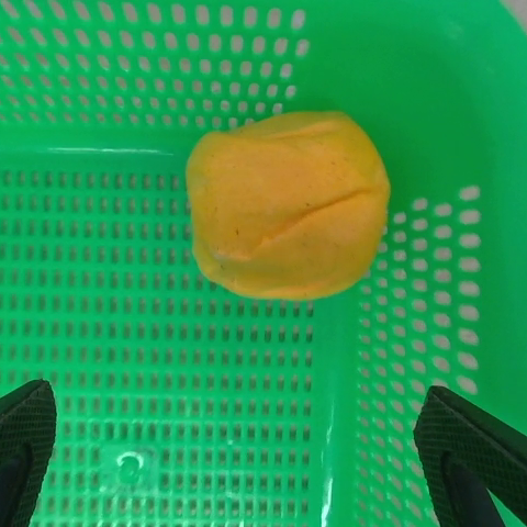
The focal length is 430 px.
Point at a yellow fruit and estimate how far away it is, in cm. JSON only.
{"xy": [289, 203], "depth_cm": 13.7}
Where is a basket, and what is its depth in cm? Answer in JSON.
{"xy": [500, 165], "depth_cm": 12.2}
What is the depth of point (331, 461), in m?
0.204
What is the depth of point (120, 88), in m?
0.167
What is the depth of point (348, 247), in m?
0.143
